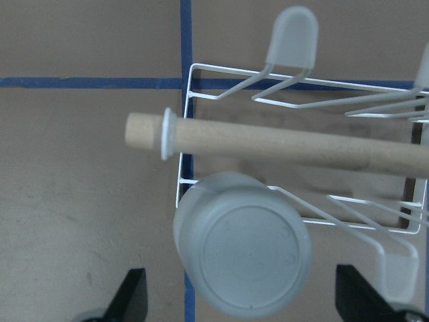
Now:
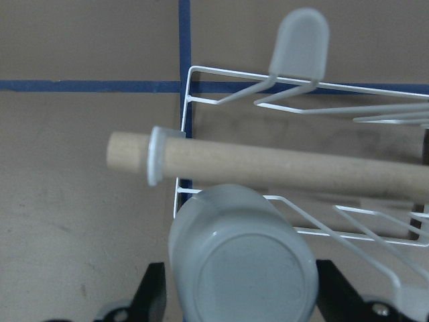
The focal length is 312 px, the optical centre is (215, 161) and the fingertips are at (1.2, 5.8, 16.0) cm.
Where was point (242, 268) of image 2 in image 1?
[242, 237]
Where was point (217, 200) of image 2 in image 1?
[218, 182]
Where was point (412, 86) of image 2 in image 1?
[400, 82]
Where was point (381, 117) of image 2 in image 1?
[370, 110]
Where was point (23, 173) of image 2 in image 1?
[31, 166]
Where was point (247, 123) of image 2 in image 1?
[245, 117]
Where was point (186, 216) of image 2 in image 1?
[189, 199]
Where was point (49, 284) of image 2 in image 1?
[56, 272]
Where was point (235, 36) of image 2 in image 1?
[234, 35]
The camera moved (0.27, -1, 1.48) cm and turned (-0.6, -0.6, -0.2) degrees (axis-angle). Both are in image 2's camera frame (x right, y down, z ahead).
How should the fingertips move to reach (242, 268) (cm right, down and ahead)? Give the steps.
Match in image 1: (242, 237)
Lens distortion: small
With the camera's turn undone = (242, 237) rotated by (0.6, 0.6, 0.2) degrees = (245, 234)
Shift in y = 234 − 268 = -34 px
Pixels from centre = 234 − 161 = 73 px
Depth = (focal length × move down − pixels from centre × move ahead) / shift = (312 × (-1) − 73 × 1.48) / (-34) = (-312 − 108.04) / (-34) = -420.04 / (-34) = 12.4 cm
Right of the camera = (x − centre x) × depth / focal length = (242 − 215) × 12.4 / 312 = 1.1 cm
Down from the camera = (y − centre y) × depth / focal length = (268 − 161) × 12.4 / 312 = 4.3 cm
From the fingertips = (right, down, depth) − fingertips = (1.1, 4.3, 12.4) − (1.2, 5.8, 16.0) = (-0.1, -1.5, -3.6) cm
Between the fingers? no
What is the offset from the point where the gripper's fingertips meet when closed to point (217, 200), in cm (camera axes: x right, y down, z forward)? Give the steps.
Match in image 1: (218, 182)
Lens distortion: small
With the camera's turn undone = (218, 182) rotated by (0.6, 0.6, 0.2) degrees = (221, 179)
Shift in y = 179 − 200 = -21 px
Pixels from centre = 179 − 161 = 18 px
Depth = (focal length × move down − pixels from centre × move ahead) / shift = (312 × (-1) − 18 × 1.48) / (-21) = (-312 − 26.64) / (-21) = -338.64 / (-21) = 16.1 cm
Right of the camera = (x − centre x) × depth / focal length = (217 − 215) × 16.1 / 312 = 0.1 cm
Down from the camera = (y − centre y) × depth / focal length = (200 − 161) × 16.1 / 312 = 2.0 cm
From the fingertips = (right, down, depth) − fingertips = (0.1, 2.0, 16.1) − (1.2, 5.8, 16.0) = (-1.1, -3.8, 0.1) cm
Between the fingers? no
